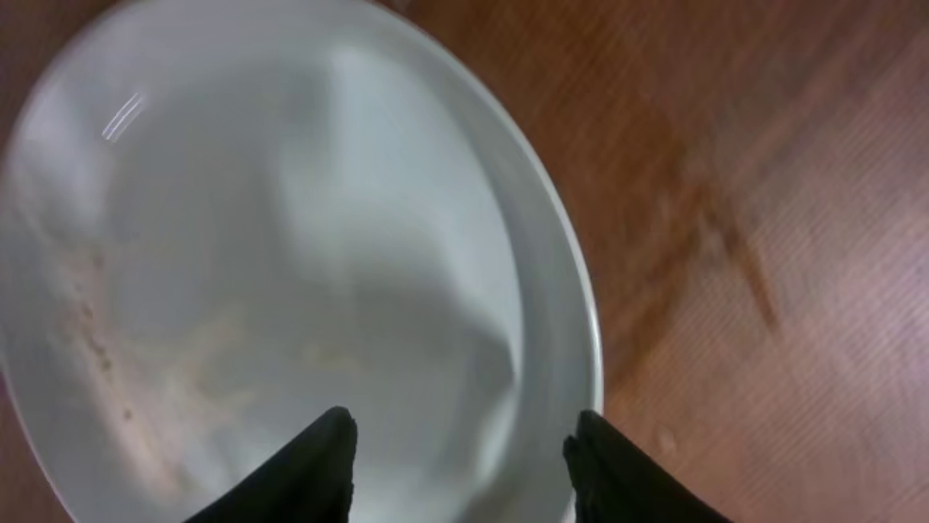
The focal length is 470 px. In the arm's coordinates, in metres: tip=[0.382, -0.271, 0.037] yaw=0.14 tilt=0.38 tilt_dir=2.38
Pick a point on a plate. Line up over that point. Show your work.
Plate: pixel (288, 244)
Going straight down, the gripper lands at: (491, 371)
Error right in the picture ~ -0.062 m
Error up in the picture ~ 0.033 m
Picture right, in the arm's axes = (cos(yaw), sin(yaw)) = (cos(0.14), sin(0.14)) = (0.990, 0.140)
Picture up, in the arm's axes = (-sin(yaw), cos(yaw)) = (-0.140, 0.990)
Move = error right * picture right + error up * picture up = -0.062 * (0.990, 0.140) + 0.033 * (-0.140, 0.990) = (-0.066, 0.024) m
New position = tip + move = (0.382, -0.271) + (-0.066, 0.024) = (0.316, -0.247) m
Distance to move = sqrt((-0.066)**2 + 0.024**2) = 0.070 m
Lined up before the move (within 0.02 m)? 0.070 >= 0.02, so no
